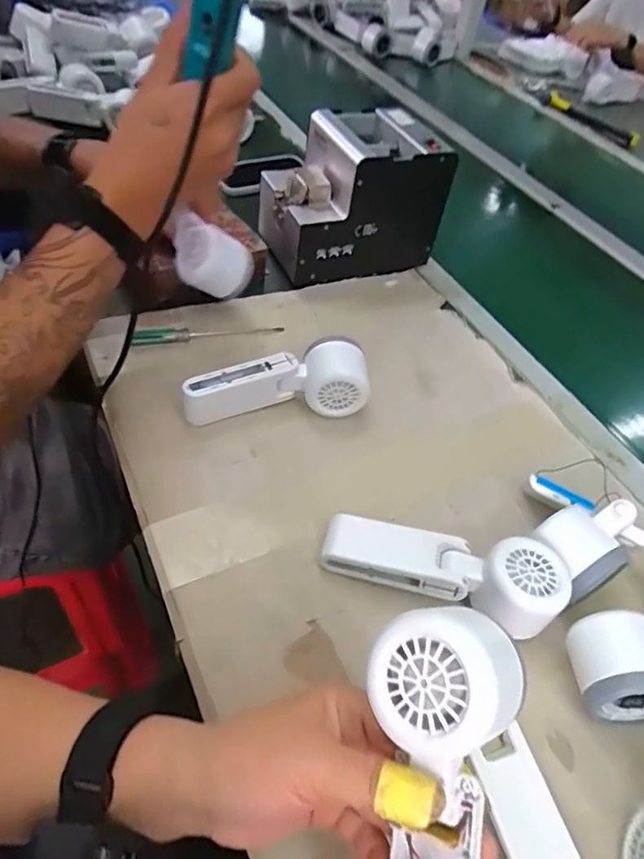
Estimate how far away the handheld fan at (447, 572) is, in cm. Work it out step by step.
Edges: (332, 517), (568, 604)
True span ≈ 17.8 cm
Apparent span = √((568 - 332)² + (604 - 517)²) = 252 px
Focal length ≈ 560 px
Depth = focal length × true span / apparent span = 560 × 17.8 / 252 = 39.6 cm
